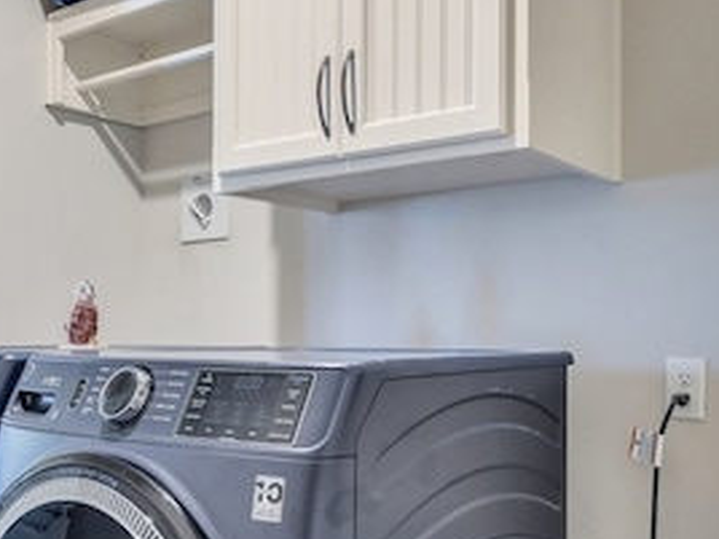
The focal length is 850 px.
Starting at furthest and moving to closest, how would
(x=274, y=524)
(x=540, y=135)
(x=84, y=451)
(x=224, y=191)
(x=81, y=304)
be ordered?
(x=81, y=304)
(x=224, y=191)
(x=540, y=135)
(x=84, y=451)
(x=274, y=524)

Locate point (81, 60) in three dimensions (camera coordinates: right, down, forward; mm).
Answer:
(-753, -557, 2440)

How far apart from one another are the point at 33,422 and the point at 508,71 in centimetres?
91

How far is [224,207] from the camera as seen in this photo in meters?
2.32

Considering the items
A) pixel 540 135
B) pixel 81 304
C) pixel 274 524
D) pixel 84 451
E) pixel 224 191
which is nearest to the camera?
pixel 274 524

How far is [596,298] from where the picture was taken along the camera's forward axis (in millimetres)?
1637

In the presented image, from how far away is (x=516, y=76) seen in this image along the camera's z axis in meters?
1.38

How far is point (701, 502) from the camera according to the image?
1.46 meters

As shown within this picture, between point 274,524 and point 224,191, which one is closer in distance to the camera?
point 274,524

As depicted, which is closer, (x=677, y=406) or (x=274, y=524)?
(x=274, y=524)

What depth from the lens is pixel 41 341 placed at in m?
2.34

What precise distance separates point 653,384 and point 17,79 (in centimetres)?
180

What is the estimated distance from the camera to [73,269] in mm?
2415

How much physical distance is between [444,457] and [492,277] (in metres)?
0.66

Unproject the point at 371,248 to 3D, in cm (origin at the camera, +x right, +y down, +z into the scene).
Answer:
(3, -4, 198)

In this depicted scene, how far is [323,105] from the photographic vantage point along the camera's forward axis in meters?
1.59

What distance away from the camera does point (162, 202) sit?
2508mm

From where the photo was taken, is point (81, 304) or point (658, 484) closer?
point (658, 484)

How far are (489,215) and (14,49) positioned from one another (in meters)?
1.38

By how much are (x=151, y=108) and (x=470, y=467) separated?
167 cm

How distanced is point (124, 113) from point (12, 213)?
1.42ft

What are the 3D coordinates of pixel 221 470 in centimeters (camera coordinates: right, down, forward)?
(-17, 25, 104)

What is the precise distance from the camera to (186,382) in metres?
1.16
